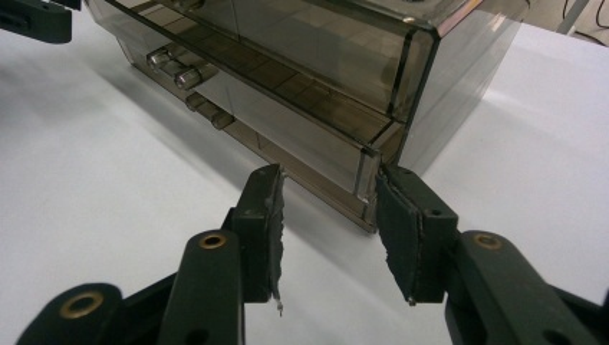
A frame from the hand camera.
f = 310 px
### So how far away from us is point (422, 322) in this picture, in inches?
5.1 in

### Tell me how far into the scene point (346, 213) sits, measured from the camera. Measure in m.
0.157 m

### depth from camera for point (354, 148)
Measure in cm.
8.8 cm

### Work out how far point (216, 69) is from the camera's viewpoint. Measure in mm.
127 mm

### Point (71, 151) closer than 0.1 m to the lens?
Nope

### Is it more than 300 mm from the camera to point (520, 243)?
Nope

